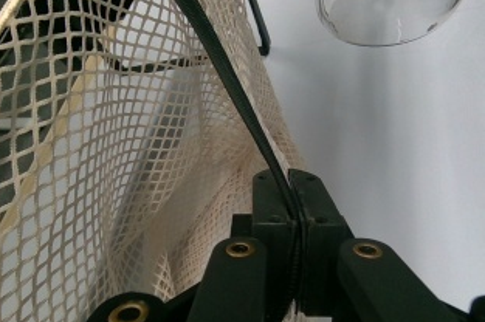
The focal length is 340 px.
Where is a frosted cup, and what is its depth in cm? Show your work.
Position in the image: (368, 20)
Edges: (323, 20), (443, 20)
Size in the image = 443 - 323 = 120 px
Real size: about 11.2 cm
Distance = focal length * real size / size in the image = 340 * 11.2 / 120 = 31.7 cm
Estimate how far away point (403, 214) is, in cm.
22.3
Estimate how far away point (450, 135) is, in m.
0.239
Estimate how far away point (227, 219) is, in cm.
26.0
